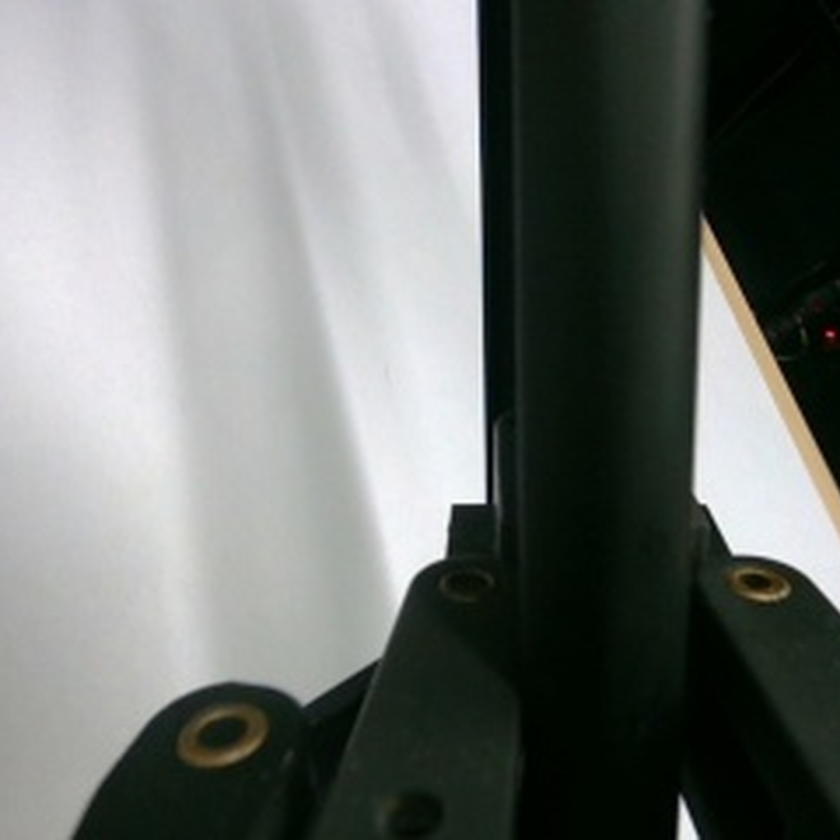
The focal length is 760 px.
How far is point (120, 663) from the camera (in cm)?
14.1
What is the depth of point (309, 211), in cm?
24.5
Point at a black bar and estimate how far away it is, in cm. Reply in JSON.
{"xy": [607, 54], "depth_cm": 4.8}
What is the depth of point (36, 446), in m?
0.15
